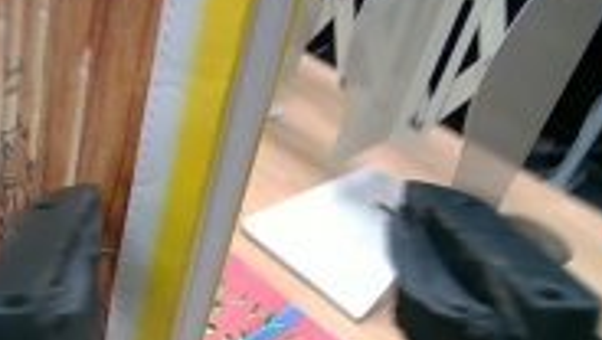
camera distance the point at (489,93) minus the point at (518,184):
-0.228 meters
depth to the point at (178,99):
0.101 meters
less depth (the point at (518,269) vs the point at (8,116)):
The point at (518,269)
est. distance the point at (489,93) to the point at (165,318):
0.214 meters
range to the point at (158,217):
0.106 meters
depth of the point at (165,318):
0.118 meters
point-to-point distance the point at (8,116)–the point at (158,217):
0.033 meters
